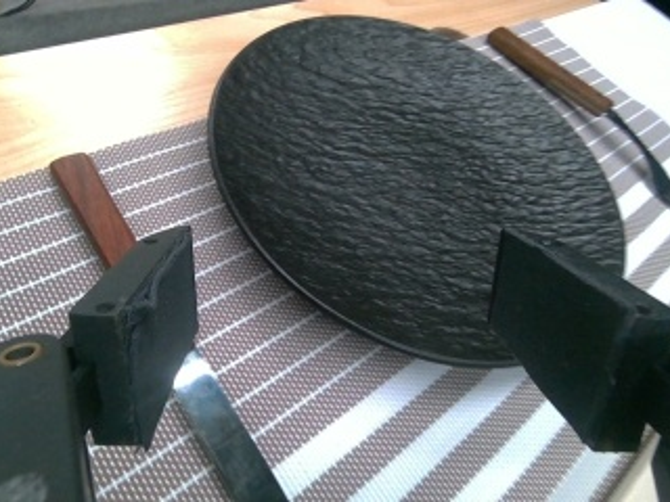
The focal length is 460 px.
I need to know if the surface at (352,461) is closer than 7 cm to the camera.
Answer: no
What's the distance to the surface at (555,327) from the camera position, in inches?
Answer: 3.4 in
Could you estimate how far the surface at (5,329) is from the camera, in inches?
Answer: 5.7 in
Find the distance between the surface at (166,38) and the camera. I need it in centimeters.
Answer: 27.7 cm
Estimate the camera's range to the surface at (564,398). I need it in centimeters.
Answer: 8.4 cm
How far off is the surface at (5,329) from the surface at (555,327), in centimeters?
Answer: 16.5 cm
